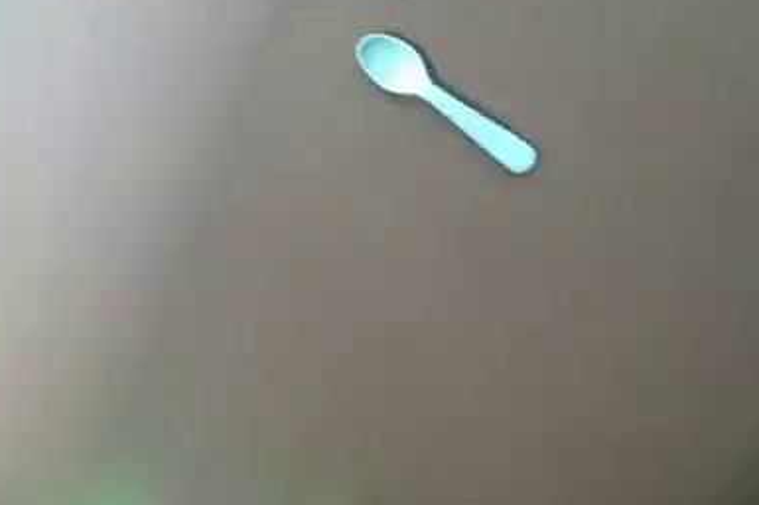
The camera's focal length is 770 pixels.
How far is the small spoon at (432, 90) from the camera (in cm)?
55.8
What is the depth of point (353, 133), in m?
0.541
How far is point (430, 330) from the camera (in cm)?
62.1
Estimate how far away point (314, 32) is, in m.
0.508
